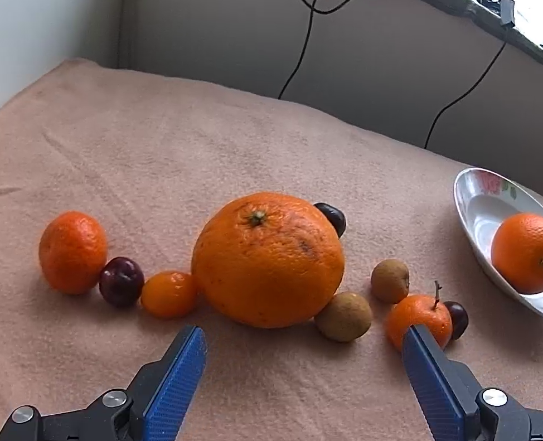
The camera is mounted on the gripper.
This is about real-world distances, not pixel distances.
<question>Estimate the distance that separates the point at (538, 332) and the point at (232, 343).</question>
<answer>24.4 centimeters</answer>
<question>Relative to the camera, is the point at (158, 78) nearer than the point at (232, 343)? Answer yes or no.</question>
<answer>no</answer>
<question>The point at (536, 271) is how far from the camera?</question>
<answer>18.6 centimeters</answer>
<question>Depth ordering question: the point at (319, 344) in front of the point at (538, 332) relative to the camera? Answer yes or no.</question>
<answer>yes</answer>
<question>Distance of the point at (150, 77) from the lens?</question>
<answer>32.5 centimeters</answer>
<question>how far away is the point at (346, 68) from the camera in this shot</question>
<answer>43.8 centimeters</answer>
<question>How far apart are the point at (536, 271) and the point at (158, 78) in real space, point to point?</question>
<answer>38.4 centimeters</answer>
